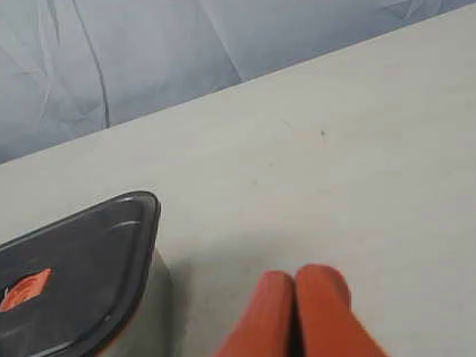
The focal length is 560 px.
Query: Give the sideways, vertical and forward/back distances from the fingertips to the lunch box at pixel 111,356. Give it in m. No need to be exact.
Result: left: 0.10, down: 0.14, forward: 0.16
